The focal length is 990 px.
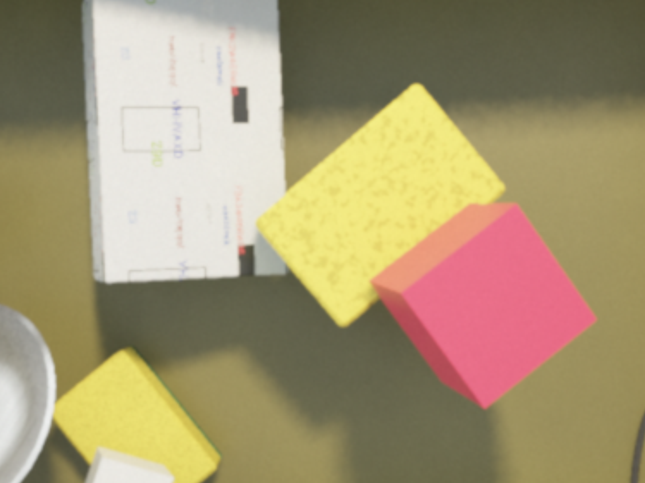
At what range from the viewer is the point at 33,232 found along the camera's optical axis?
59.1 centimetres

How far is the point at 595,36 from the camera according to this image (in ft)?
1.924

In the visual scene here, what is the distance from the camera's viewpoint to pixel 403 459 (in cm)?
58.8

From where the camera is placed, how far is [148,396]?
558 mm

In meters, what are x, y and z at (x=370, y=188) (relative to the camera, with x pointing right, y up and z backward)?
(0.023, 0.026, -0.485)

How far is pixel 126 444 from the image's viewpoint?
1.832ft

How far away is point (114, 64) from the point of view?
501mm

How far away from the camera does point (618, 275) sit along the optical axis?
586 mm

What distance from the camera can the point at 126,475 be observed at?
502 mm

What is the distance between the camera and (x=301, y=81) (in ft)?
1.933
